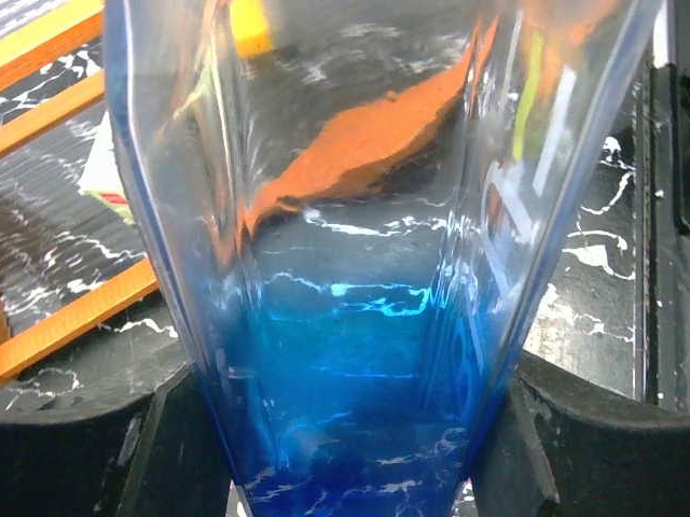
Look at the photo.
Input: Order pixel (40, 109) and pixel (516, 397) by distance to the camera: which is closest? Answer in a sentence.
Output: Comparing how far pixel (40, 109) and pixel (516, 397) are from the camera, the nearer is pixel (516, 397).
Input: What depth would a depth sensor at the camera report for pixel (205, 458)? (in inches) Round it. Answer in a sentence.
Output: From the viewpoint of this photo, pixel (205, 458) is 4 inches away.
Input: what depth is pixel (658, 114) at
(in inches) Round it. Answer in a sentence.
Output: The depth of pixel (658, 114) is 12 inches.
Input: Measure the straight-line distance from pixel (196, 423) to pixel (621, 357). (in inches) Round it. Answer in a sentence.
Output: Pixel (621, 357) lies at a distance from pixel (196, 423) of about 10 inches.
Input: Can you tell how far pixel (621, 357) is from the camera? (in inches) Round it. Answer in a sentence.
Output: The scene depth at pixel (621, 357) is 10 inches.
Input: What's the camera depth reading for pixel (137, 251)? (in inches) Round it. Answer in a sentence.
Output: As far as I can tell, pixel (137, 251) is 13 inches from the camera.
